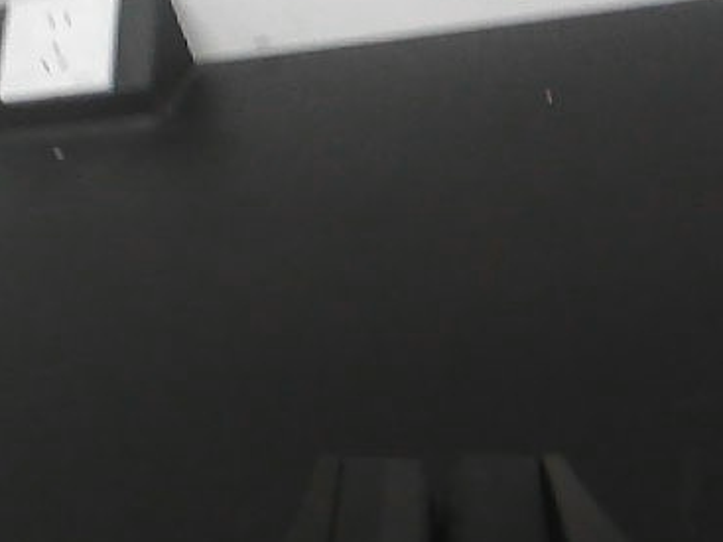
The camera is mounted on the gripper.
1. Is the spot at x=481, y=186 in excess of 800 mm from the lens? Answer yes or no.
No.
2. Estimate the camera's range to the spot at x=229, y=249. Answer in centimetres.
55.2 cm.
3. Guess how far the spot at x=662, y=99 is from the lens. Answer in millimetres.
583 mm.
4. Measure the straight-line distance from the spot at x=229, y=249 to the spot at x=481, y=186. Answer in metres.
0.147 m.
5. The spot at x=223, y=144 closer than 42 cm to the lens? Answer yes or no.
No.
